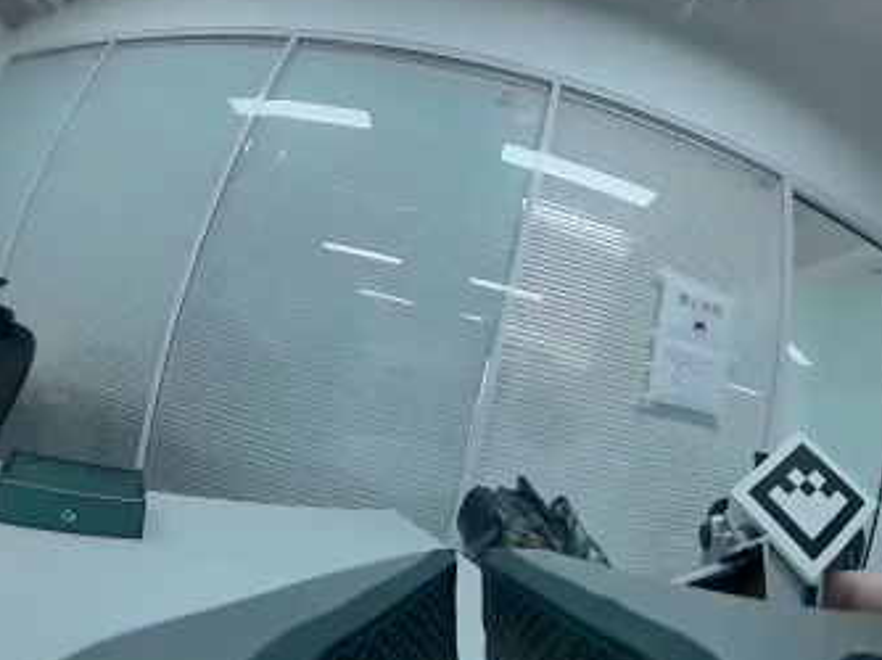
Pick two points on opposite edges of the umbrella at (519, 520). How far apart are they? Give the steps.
Actual span ~ 7.7 cm
Opposite edges: (457, 519), (579, 521)
Span in pixels = sqrt((579 - 457)**2 + (521 - 519)**2) = 122 px
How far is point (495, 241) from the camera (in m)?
1.277
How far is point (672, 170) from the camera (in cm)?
134.8
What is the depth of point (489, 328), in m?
1.248
